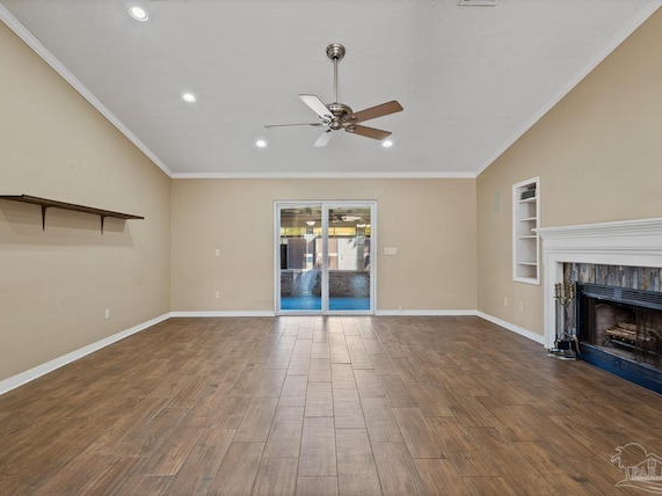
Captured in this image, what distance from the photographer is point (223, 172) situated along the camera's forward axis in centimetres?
579

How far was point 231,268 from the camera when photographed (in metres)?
5.88

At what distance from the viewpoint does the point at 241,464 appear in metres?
1.81

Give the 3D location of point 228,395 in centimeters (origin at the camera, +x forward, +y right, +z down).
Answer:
(267, -84, 121)

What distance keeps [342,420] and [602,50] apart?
4047 millimetres

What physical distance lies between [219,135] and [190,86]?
1.03 m

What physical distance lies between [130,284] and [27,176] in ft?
6.58

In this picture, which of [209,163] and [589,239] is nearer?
[589,239]

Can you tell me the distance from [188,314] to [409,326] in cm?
384

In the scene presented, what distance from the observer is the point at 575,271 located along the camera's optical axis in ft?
12.0

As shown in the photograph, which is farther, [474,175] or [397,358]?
[474,175]

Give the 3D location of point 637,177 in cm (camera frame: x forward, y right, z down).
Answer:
(289, 266, -61)

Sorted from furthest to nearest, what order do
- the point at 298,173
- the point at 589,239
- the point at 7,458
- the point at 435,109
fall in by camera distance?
the point at 298,173
the point at 435,109
the point at 589,239
the point at 7,458

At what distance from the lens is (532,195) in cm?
459

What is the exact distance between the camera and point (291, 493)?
5.24 feet

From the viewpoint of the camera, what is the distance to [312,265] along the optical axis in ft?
19.7

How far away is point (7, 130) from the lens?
2784 mm

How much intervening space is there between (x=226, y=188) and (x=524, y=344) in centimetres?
515

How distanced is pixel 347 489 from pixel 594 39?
4139mm

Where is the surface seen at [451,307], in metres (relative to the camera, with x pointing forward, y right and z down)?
(5.94, 2.16, 1.07)

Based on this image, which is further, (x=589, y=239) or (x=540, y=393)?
(x=589, y=239)

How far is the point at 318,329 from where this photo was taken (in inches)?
194

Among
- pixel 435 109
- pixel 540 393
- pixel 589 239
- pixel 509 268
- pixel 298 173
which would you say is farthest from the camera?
pixel 298 173
